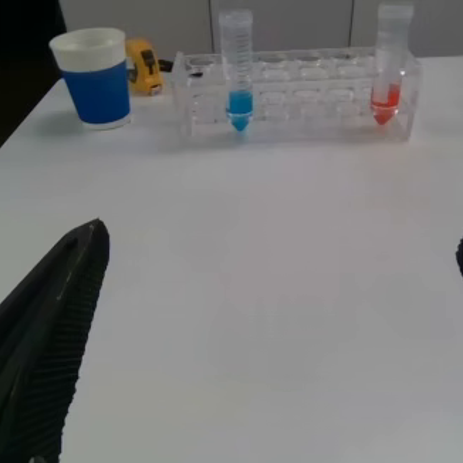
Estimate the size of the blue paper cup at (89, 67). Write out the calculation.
True size ≈ 10.7 cm
Edges: (86, 29), (94, 128)
Size in pixels = sqrt((94 - 86)^2 + (128 - 29)^2) = 99 px
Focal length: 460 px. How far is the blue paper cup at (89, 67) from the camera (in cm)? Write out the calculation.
Depth = focal length * true size / size in pixels = 460 * 10.7 / 99 = 49.7 cm
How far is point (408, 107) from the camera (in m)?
0.451
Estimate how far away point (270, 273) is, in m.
0.329
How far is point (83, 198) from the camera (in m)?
0.415
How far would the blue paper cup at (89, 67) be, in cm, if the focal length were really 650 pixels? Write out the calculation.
Depth = focal length * true size / size in pixels = 650 * 10.7 / 99 = 70.3 cm
